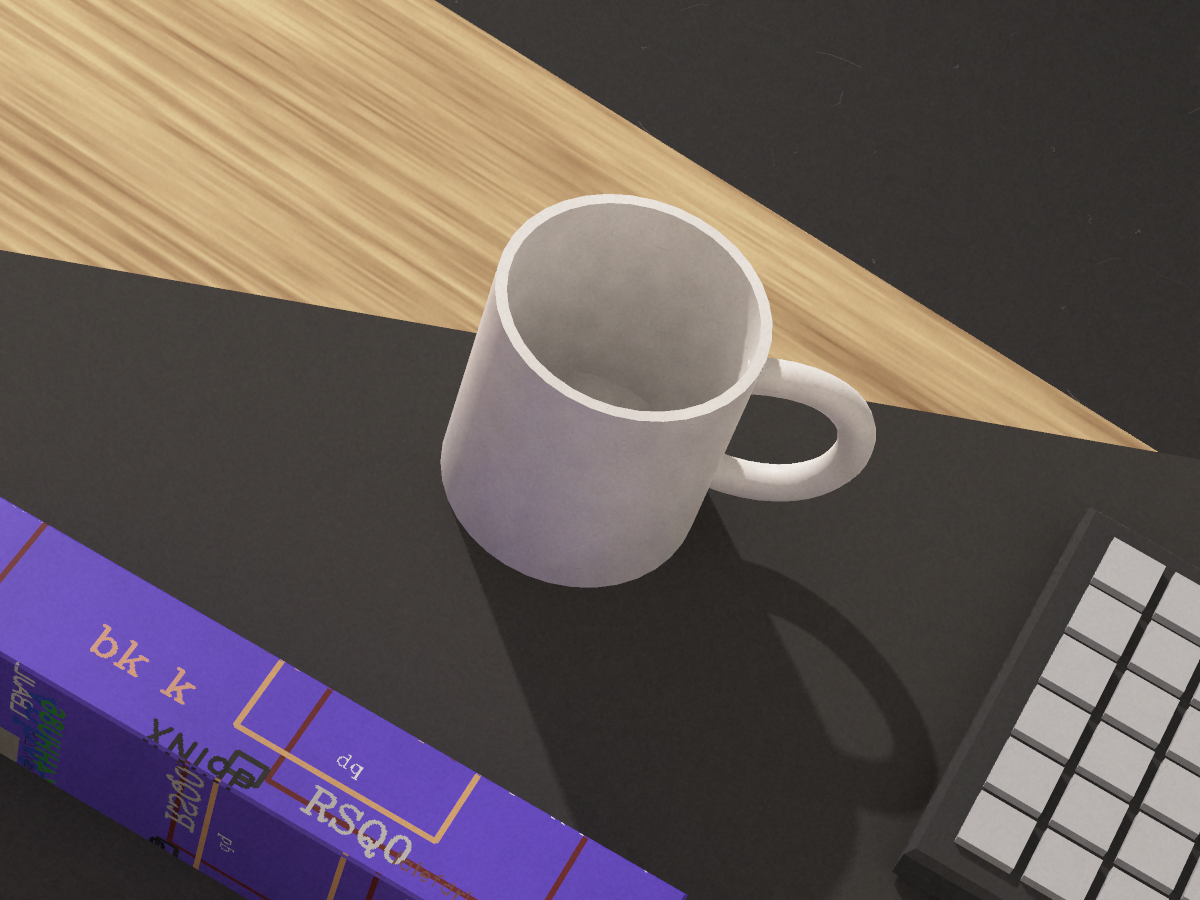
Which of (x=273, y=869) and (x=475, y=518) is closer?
(x=273, y=869)

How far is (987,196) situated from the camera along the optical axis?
6.183 feet

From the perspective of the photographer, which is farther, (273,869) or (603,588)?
(603,588)

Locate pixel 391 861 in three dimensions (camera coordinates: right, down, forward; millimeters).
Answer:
(-47, 93, 659)

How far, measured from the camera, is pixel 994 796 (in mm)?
743

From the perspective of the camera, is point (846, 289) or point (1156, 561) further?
point (846, 289)

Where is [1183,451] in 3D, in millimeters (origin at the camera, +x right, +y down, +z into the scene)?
(361, 1, 1798)

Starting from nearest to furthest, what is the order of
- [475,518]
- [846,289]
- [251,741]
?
[251,741]
[475,518]
[846,289]

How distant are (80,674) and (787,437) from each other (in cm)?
23.1

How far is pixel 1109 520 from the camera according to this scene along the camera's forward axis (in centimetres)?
80.2

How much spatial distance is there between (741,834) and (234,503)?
6.20 inches

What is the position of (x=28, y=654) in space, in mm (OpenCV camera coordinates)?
(-132, 47, 669)

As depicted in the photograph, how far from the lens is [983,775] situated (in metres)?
0.74

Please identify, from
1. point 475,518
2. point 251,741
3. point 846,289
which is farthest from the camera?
point 846,289

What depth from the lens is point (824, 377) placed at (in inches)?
29.06

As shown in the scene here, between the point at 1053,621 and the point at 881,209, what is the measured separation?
3.605 feet

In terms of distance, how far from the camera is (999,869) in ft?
2.40

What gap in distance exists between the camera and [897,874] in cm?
73.7

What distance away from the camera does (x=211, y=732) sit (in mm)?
668

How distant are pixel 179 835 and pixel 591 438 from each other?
138mm

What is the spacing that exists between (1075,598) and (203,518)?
235 millimetres

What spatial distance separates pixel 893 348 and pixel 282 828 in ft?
0.87

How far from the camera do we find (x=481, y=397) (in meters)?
0.74
